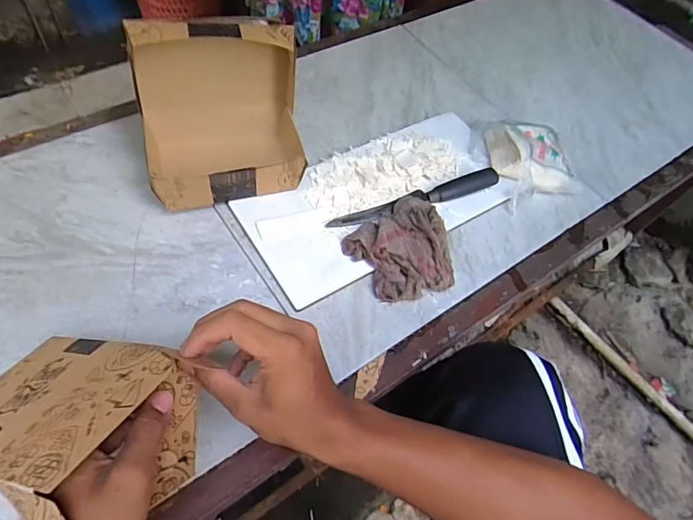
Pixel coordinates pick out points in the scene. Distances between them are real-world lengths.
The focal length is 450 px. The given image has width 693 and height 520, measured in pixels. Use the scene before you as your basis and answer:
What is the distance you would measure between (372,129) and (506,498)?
1.719 feet

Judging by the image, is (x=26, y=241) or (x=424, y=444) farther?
(x=26, y=241)

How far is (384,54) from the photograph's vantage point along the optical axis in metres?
0.793

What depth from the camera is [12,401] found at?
0.335 meters

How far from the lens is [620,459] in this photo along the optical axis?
111.2 centimetres

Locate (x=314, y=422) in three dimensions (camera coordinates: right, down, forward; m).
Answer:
(-0.024, 0.119, 0.330)

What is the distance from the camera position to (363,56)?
0.785m

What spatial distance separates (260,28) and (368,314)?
1.140 feet

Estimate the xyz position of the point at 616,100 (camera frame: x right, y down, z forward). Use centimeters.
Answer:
(46.7, -27.5, 79.4)

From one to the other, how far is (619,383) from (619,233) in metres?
0.411

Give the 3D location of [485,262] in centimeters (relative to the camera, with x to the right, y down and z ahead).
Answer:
(18.3, 0.4, 59.7)

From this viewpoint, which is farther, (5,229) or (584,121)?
(584,121)

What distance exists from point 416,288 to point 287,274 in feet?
0.514

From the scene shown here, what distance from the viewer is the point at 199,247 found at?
0.557 metres

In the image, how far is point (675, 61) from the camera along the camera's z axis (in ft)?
2.846

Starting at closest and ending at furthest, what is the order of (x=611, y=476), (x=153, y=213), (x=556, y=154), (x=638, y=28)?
(x=153, y=213), (x=556, y=154), (x=638, y=28), (x=611, y=476)

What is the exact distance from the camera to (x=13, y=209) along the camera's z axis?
0.550m

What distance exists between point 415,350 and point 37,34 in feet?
5.771

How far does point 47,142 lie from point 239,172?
1.012 feet

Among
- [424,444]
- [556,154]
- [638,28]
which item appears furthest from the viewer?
[638,28]

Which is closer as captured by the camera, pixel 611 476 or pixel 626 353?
pixel 611 476

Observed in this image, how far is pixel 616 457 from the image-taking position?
1.112 meters

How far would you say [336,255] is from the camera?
22.19 inches
